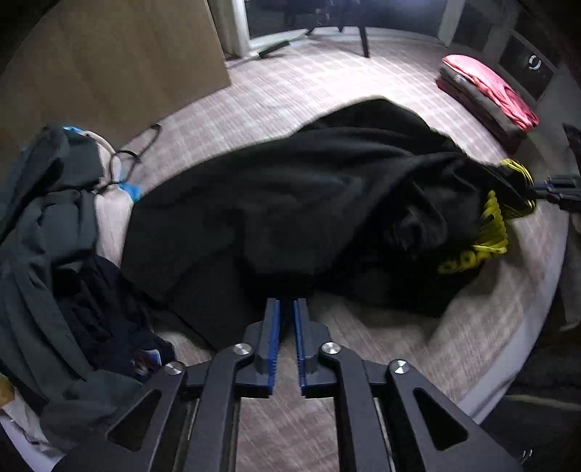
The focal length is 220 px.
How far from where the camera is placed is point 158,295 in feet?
0.504

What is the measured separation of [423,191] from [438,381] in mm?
190

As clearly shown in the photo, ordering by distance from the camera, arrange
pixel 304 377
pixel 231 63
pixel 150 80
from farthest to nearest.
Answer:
pixel 231 63 → pixel 150 80 → pixel 304 377

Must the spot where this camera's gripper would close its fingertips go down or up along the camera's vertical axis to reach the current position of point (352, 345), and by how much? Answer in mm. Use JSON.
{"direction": "down", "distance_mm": 52}

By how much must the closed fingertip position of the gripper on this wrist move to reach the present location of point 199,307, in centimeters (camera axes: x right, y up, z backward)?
(-7.1, -1.5, -3.5)

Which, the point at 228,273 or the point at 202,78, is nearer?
the point at 228,273

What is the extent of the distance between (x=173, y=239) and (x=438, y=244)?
220mm

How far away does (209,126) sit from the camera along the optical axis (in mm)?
259

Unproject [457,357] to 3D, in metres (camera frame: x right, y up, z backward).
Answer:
(0.180, -0.119, -0.164)

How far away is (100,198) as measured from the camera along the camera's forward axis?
0.558 ft

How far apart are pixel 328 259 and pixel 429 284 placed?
0.108 metres

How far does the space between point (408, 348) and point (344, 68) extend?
1.458ft

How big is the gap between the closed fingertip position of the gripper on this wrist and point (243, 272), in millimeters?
57

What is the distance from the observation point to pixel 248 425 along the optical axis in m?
0.154

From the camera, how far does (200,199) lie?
187 mm

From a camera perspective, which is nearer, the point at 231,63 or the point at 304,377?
the point at 304,377

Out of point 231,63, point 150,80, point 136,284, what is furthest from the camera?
point 231,63

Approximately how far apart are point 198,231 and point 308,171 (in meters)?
0.112

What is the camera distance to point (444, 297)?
17.9cm

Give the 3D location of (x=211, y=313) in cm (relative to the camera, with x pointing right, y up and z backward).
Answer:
(-6.1, -5.4, -16.6)

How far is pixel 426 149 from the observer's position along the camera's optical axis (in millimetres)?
215

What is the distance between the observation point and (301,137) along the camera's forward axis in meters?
0.211

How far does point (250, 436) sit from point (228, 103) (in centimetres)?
41.0

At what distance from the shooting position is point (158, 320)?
0.596 ft

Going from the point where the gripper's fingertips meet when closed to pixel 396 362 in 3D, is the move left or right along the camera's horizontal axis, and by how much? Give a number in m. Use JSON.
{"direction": "right", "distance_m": 0.038}

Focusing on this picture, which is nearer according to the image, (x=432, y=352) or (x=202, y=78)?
(x=432, y=352)

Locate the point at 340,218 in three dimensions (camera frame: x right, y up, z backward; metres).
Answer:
(0.040, 0.020, -0.166)
